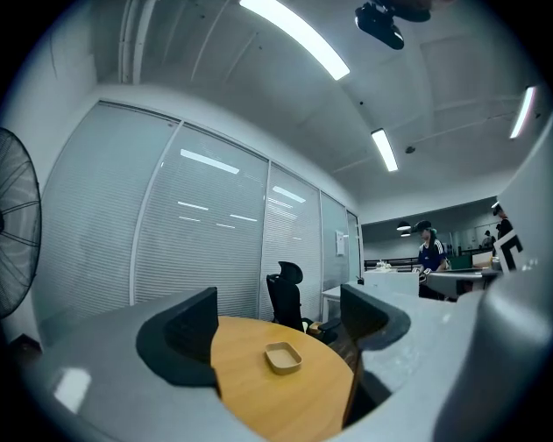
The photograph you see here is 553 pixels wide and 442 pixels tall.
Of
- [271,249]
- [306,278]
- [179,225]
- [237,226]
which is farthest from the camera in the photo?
[306,278]

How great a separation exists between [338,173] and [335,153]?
1.496 feet

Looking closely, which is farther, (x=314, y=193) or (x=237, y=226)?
(x=314, y=193)

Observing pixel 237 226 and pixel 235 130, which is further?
pixel 235 130

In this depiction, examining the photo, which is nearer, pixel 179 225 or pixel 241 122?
pixel 179 225

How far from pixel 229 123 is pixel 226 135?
223 millimetres

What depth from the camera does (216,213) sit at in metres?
1.052

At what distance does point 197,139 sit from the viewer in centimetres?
103.5

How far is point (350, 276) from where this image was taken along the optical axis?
2.388m

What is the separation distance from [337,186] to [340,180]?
305mm

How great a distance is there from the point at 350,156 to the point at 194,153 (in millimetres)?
2966

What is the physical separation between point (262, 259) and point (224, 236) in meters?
0.409

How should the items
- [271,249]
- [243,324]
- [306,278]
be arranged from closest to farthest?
[243,324] < [271,249] < [306,278]

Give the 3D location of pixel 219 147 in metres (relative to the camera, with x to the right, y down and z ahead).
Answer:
(-0.564, -0.727, 1.164)

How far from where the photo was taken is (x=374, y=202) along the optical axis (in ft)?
9.713

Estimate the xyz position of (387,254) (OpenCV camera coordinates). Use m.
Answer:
(4.613, 1.383, 4.431)

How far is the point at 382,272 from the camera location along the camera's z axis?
43.39 inches

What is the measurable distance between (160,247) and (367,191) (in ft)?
13.729

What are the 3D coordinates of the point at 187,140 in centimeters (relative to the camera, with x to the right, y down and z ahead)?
(-80.5, -73.5, 97.5)

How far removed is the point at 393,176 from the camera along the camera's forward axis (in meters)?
2.602

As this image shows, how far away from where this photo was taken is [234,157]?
125.4cm

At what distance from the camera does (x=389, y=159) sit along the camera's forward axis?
5.469ft

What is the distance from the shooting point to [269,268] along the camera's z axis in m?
1.251
